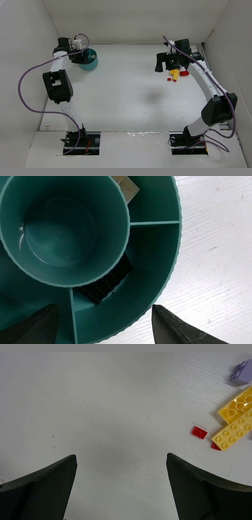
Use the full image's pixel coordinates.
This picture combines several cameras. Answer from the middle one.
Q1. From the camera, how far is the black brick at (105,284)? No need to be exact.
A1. 20 cm

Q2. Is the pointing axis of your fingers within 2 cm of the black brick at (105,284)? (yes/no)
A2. No

